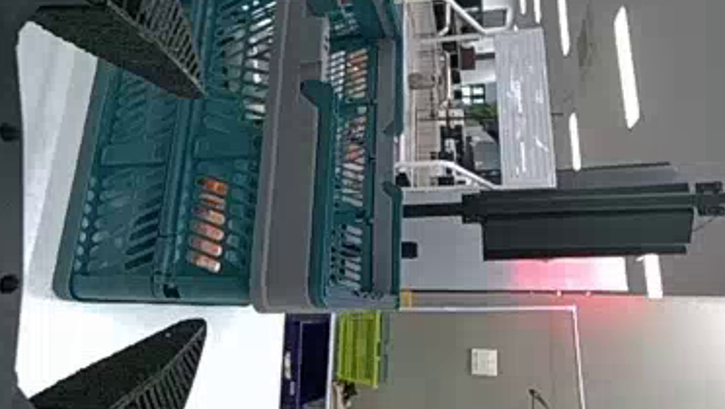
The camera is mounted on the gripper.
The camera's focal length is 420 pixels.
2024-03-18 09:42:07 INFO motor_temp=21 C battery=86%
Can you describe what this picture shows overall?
The view is turned sideways and shows an indoor room with a teal plastic basket with a grey part standing on a white surface, between two dark ridged gripper fingers. Something orange shows through the slots of the basket. Behind it are a bright green crate, a dark upright stand and long ceiling lights.
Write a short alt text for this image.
A robot gripper's dark fingers reach toward a teal slotted basket in a bright indoor room.
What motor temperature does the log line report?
The log line reports a motor temperature of 21 C.
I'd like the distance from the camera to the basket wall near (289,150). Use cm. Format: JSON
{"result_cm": 34}
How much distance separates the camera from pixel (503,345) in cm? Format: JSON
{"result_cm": 210}
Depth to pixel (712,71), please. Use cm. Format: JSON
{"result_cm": 291}
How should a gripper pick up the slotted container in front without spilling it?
Grip it firmly and keep it level.
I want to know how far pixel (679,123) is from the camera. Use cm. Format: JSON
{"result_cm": 325}
